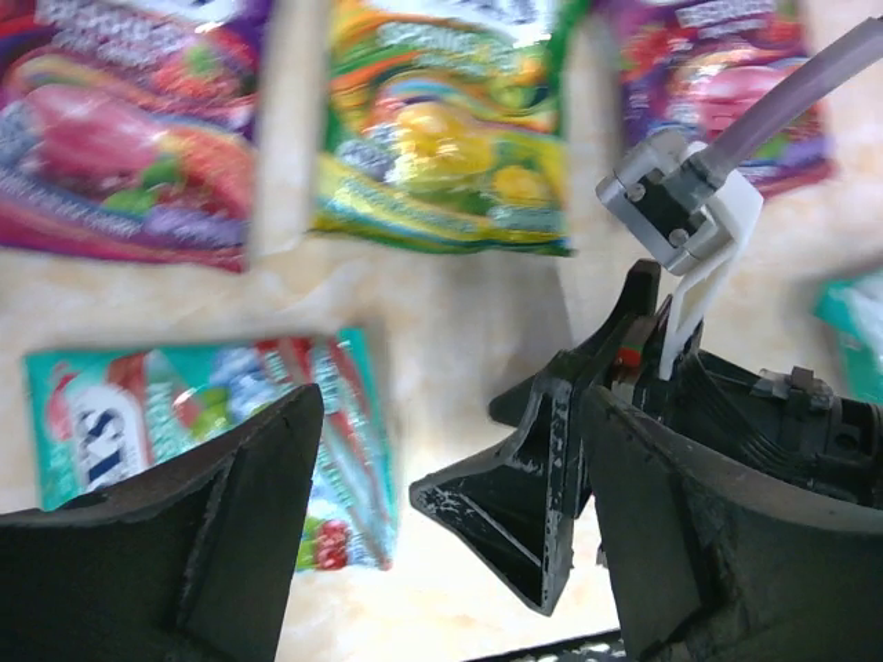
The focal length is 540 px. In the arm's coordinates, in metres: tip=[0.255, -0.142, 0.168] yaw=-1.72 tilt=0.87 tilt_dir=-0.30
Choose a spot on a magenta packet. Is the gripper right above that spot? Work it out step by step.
Magenta packet: at (697, 58)
Where the gripper would land: (408, 362)
Error right in the image ≈ 0.151 m
Error up in the image ≈ 0.160 m
Image right, in the arm's axes = (cos(yaw), sin(yaw)) = (cos(-1.72), sin(-1.72)) = (-0.149, -0.989)
Image up, in the arm's axes = (-sin(yaw), cos(yaw)) = (0.989, -0.149)
Move = error right · image right + error up · image up = 0.151 · (-0.149, -0.989) + 0.160 · (0.989, -0.149) = (0.136, -0.173) m
Target = tip + move = (0.255, -0.142) + (0.136, -0.173) = (0.391, -0.315) m
Length of the move = √(0.136² + (-0.173)²) = 0.220 m
Lined up (within 0.02 m)? 0.220 ≥ 0.02, so no
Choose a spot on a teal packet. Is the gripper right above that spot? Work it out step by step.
Teal packet: at (115, 413)
Where the gripper would land: (408, 362)
Error right in the image ≈ -0.143 m
Error up in the image ≈ -0.020 m
Image right, in the arm's axes = (cos(yaw), sin(yaw)) = (cos(-1.72), sin(-1.72)) = (-0.149, -0.989)
Image up, in the arm's axes = (-sin(yaw), cos(yaw)) = (0.989, -0.149)
Move = error right · image right + error up · image up = -0.143 · (-0.149, -0.989) + (-0.020) · (0.989, -0.149) = (0.002, 0.144) m
Target = tip + move = (0.255, -0.142) + (0.002, 0.144) = (0.257, 0.002) m
Length of the move = √(0.002² + 0.144²) = 0.144 m
Lined up (within 0.02 m)? 0.144 ≥ 0.02, so no
